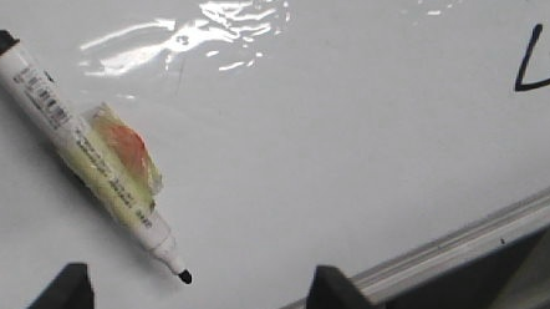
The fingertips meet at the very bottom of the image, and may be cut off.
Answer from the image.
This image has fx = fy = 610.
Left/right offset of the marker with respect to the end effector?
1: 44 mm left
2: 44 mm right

1

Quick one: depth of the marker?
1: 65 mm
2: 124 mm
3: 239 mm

3

